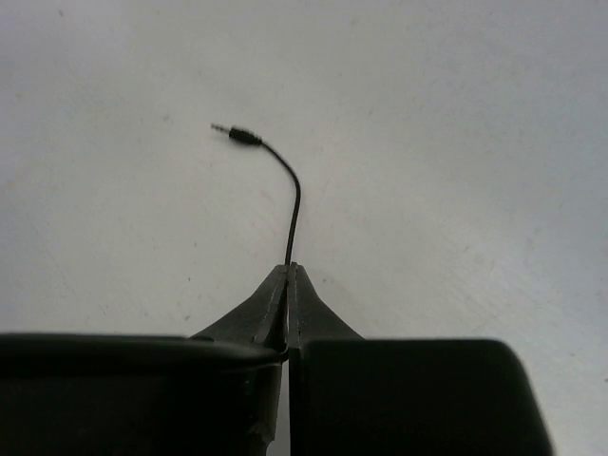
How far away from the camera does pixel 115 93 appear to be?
0.279m

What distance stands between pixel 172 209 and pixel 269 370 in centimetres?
17.6

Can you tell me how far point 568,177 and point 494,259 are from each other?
2.47 inches

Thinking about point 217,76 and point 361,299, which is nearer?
point 361,299

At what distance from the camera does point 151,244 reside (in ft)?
0.701

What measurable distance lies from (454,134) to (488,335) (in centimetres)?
11.4

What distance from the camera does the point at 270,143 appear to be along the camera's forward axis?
0.232 m

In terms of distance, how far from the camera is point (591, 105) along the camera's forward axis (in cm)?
20.6

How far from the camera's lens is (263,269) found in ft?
0.641

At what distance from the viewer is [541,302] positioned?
16.6 cm

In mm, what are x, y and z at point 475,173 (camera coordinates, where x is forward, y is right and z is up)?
(200, 92, 33)

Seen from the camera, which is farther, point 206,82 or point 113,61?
point 113,61

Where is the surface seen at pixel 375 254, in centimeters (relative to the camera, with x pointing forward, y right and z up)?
(18.9, 3.6, -1.0)

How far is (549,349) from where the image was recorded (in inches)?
6.19

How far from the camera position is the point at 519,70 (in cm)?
22.6

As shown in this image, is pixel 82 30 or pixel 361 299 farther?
pixel 82 30

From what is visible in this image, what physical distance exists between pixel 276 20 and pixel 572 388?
0.296 metres
